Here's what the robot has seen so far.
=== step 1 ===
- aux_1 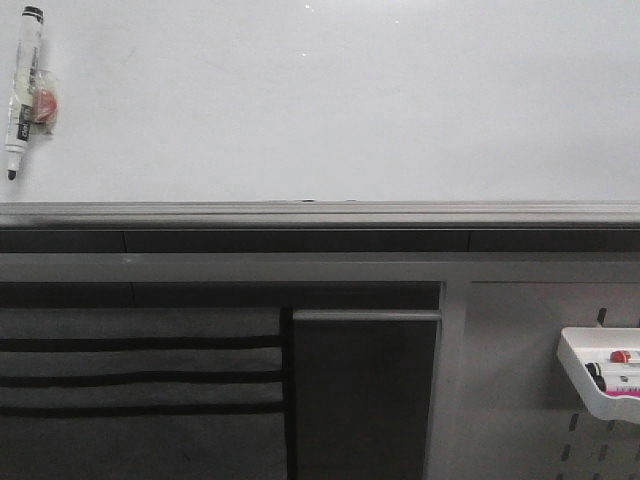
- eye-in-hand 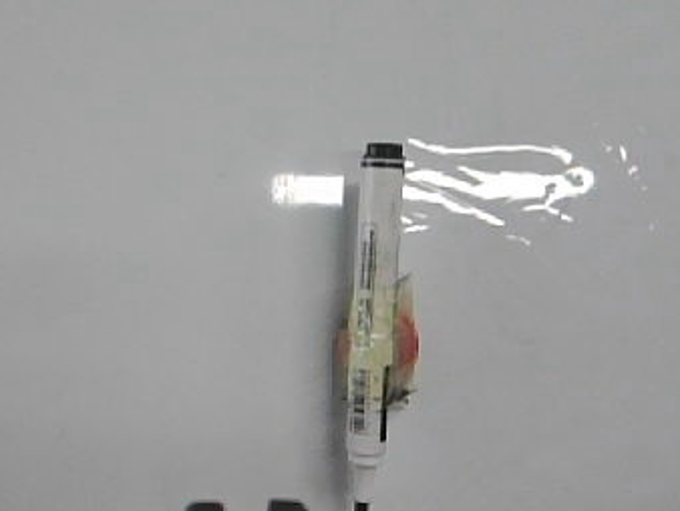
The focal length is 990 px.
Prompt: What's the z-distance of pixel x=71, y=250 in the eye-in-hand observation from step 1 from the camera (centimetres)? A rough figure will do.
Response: ~36 centimeters

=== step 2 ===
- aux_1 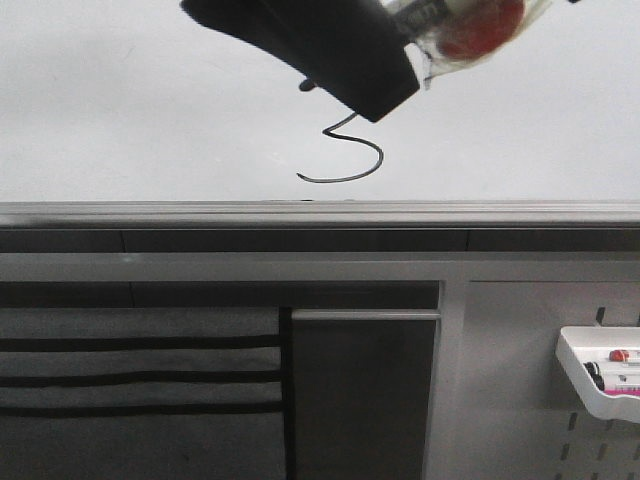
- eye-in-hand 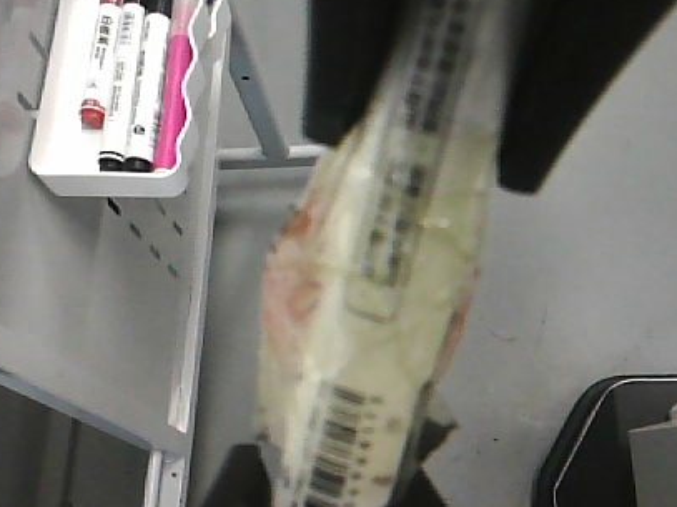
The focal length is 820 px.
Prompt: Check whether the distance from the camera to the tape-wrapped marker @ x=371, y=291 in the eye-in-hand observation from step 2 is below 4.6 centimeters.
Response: no

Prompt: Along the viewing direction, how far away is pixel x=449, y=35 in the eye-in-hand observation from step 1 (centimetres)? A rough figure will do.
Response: ~37 centimeters

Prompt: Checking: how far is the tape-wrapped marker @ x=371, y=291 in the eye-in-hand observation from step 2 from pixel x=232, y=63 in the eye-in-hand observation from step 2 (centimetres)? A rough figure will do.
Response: ~88 centimeters

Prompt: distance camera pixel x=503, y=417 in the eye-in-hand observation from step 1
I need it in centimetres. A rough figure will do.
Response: ~38 centimeters

